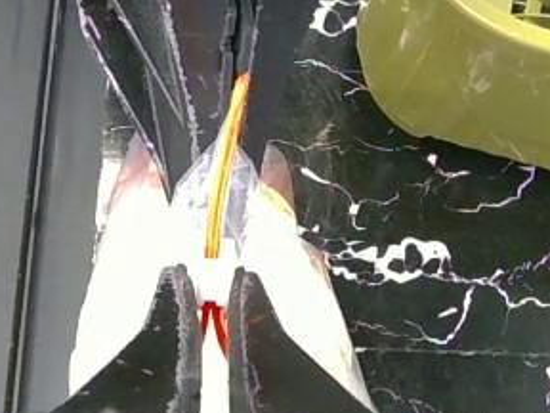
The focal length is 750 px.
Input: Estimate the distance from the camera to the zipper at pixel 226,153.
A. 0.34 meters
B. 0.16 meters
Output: B
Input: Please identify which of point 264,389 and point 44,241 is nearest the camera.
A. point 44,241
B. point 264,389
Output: B
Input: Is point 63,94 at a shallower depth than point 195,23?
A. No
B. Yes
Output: A
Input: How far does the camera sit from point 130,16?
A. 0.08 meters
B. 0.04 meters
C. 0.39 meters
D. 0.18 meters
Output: D
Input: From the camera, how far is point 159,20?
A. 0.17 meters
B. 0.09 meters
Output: A
